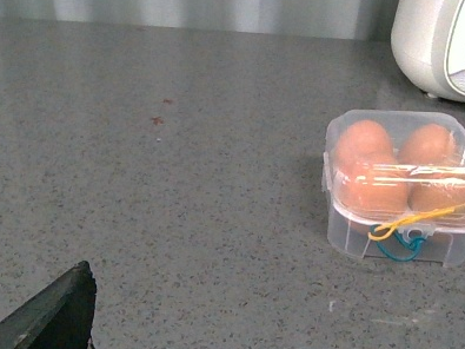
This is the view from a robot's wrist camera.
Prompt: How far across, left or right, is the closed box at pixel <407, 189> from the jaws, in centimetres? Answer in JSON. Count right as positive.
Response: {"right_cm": 9}

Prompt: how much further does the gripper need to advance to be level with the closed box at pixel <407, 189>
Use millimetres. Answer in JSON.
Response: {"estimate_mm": 166}

